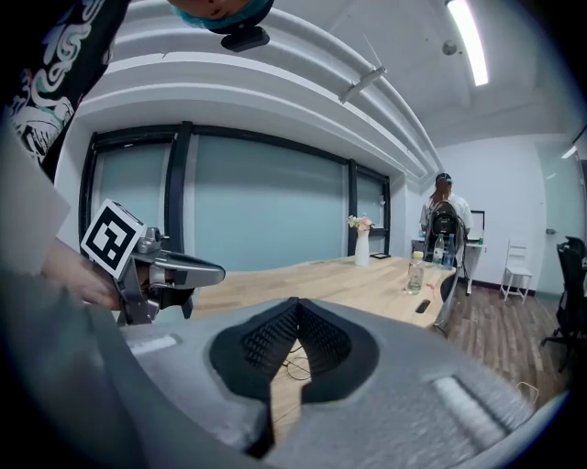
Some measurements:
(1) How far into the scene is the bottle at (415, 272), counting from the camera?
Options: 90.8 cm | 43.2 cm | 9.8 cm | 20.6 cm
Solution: 43.2 cm
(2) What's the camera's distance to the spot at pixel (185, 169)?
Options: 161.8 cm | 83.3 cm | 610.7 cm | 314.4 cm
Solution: 83.3 cm
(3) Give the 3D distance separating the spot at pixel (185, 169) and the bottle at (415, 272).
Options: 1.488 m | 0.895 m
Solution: 1.488 m
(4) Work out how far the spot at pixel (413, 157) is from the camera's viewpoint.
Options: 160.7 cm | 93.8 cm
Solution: 160.7 cm
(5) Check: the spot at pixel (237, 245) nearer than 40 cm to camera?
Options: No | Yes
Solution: No
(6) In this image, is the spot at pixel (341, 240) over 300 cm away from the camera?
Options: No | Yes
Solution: No
